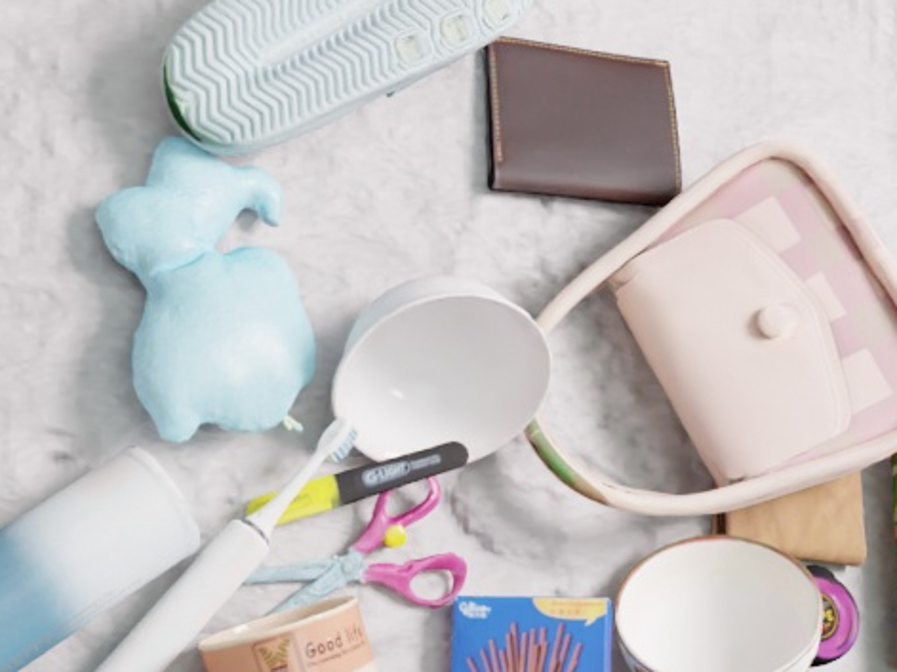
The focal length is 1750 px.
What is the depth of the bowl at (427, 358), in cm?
93.8
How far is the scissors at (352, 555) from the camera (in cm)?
94.3
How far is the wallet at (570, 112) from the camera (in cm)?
102.5
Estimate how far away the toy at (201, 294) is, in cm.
91.2
